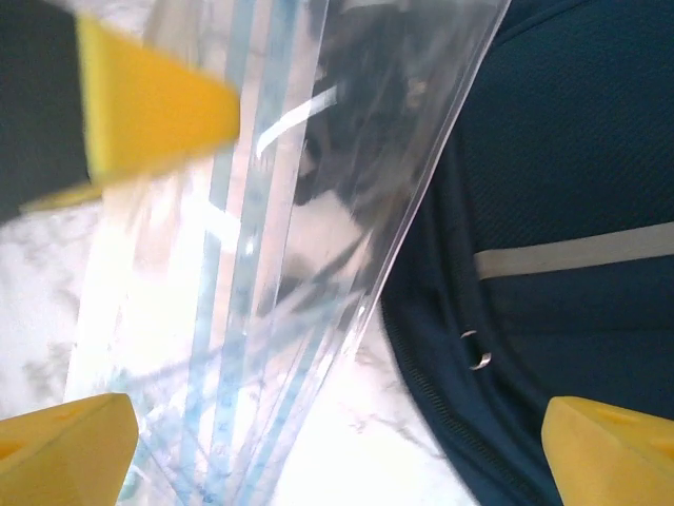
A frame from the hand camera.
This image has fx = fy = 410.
the spot at pixel <630, 23> depth: 14 centimetres
distance camera to the spot at pixel <95, 221>: 44 centimetres
the spot at pixel <76, 388> depth (from camera): 40 centimetres
more remote of the spot at pixel <100, 138> and the spot at pixel <605, 39>: the spot at pixel <605, 39>
